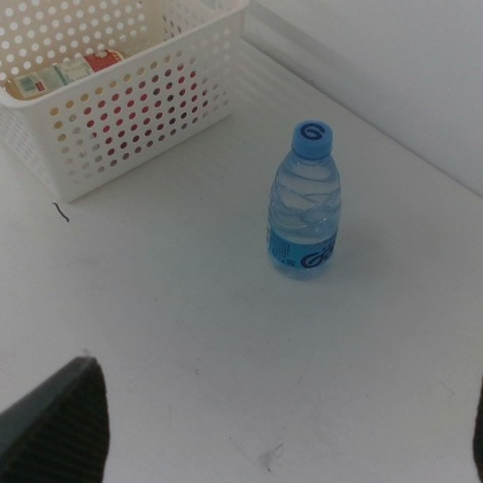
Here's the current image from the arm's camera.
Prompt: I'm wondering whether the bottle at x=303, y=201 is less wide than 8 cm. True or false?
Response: True.

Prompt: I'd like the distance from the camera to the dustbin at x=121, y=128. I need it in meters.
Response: 0.619 m.

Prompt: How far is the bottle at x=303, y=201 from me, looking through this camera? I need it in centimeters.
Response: 50.4 cm.

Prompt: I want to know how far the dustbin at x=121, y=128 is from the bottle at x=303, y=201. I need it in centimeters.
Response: 22.7 cm.

